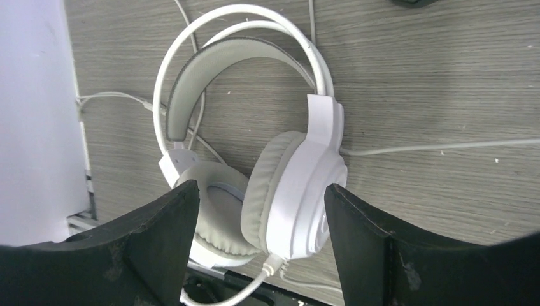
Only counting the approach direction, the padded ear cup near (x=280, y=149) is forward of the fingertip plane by 4.6 cm.
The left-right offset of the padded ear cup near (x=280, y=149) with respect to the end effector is 1.3 cm to the right.
